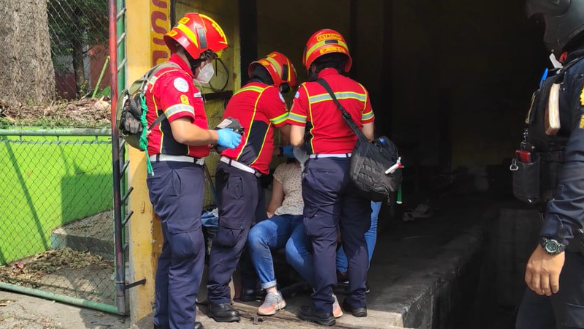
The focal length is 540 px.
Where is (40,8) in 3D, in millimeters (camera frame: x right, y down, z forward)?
(-3606, -2234, 7644)

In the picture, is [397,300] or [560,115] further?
[397,300]

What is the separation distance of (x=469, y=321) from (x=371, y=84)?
4128 mm

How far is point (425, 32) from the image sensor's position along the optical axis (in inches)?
469

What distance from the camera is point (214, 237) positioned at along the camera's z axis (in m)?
3.87

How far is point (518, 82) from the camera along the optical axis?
39.0 feet

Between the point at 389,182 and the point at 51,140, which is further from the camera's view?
the point at 51,140

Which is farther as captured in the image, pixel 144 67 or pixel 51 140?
pixel 51 140

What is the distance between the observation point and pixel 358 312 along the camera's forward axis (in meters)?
3.85

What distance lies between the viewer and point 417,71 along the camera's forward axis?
1159cm

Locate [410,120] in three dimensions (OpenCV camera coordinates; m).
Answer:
(2.39, -0.89, 11.29)

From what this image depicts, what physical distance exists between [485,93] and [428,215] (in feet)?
15.7

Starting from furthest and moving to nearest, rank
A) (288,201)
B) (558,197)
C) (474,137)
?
1. (474,137)
2. (288,201)
3. (558,197)

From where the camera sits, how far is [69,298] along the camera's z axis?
4.88 metres

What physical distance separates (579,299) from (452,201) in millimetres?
8599

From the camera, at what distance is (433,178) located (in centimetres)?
1182

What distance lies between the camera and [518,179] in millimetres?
2288

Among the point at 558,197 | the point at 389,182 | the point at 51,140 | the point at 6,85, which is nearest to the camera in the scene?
the point at 558,197

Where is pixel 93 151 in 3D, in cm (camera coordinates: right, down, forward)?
(-238, -15, 636)

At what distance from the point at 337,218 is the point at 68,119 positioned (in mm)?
3905

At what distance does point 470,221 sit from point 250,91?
5114mm

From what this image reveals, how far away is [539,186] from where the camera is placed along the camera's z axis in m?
2.24

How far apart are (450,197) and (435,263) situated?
18.5ft
